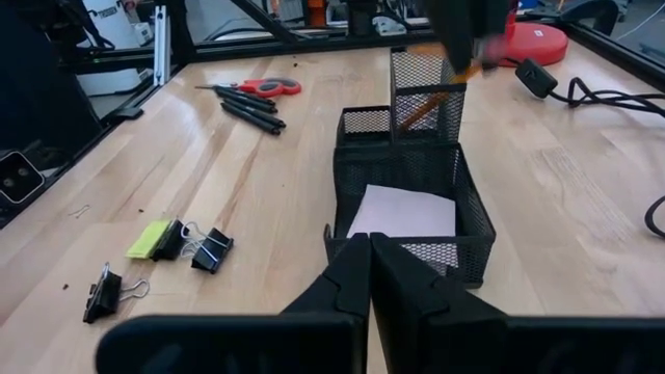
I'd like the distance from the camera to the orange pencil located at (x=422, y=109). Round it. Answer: around 26 cm
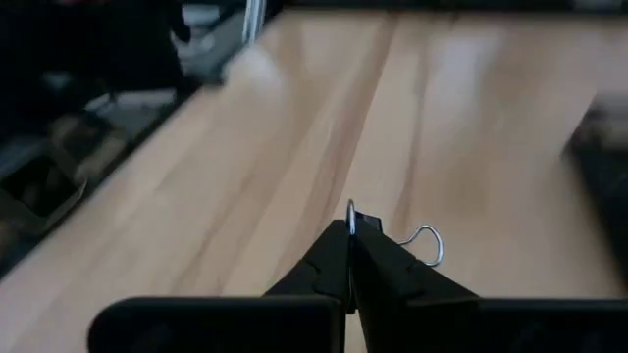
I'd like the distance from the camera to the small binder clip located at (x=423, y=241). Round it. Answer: around 19 cm
